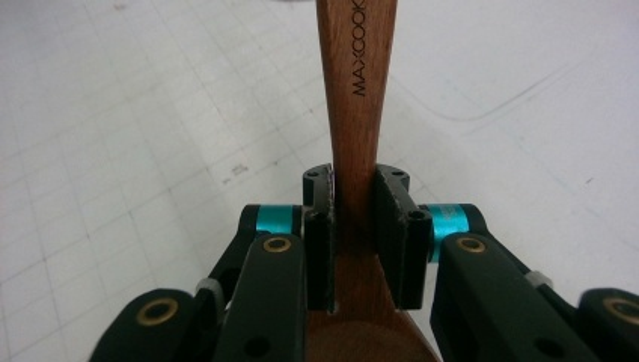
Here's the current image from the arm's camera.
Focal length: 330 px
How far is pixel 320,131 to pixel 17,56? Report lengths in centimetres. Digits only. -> 23.9
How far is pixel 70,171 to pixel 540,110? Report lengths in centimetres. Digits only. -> 28.0
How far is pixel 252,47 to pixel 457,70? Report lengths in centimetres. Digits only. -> 13.8
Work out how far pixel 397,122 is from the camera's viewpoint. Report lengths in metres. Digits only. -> 0.193
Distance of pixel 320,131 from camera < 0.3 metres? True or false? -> true
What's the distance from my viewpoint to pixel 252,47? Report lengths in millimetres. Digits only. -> 229
